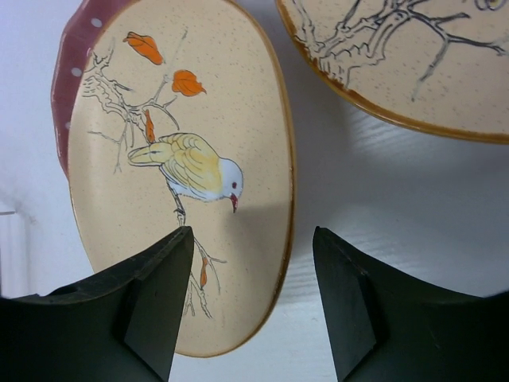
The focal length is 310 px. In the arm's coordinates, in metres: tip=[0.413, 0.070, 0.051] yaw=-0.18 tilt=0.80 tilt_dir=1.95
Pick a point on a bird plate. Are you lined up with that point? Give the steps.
Bird plate: at (170, 87)
Going straight down, the gripper lands at: (290, 210)
Gap right in the picture ≈ -0.064 m
Gap up in the picture ≈ 0.074 m
Picture right, in the arm's axes = (cos(yaw), sin(yaw)) = (cos(-0.18), sin(-0.18)) = (0.984, -0.179)
Picture up, in the arm's axes = (-sin(yaw), cos(yaw)) = (0.179, 0.984)
Move = gap right · picture right + gap up · picture up = -0.064 · (0.984, -0.179) + 0.074 · (0.179, 0.984) = (-0.050, 0.084) m
Goal = tip + move = (0.413, 0.070) + (-0.050, 0.084) = (0.363, 0.154) m
Distance to move = √((-0.050)² + 0.084²) = 0.098 m
Lined up (within 0.02 m)? 0.098 ≥ 0.02, so no
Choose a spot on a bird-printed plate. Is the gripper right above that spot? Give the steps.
Bird-printed plate: at (423, 64)
Going straight down, the gripper lands at: (290, 210)
Gap right in the picture ≈ 0.066 m
Gap up in the picture ≈ 0.074 m
Picture right, in the arm's axes = (cos(yaw), sin(yaw)) = (cos(-0.18), sin(-0.18)) = (0.984, -0.179)
Picture up, in the arm's axes = (-sin(yaw), cos(yaw)) = (0.179, 0.984)
Move = gap right · picture right + gap up · picture up = 0.066 · (0.984, -0.179) + 0.074 · (0.179, 0.984) = (0.078, 0.061) m
Goal = tip + move = (0.413, 0.070) + (0.078, 0.061) = (0.491, 0.131) m
Distance to move = √(0.078² + 0.061²) = 0.099 m
Lined up (within 0.02 m)? 0.099 ≥ 0.02, so no
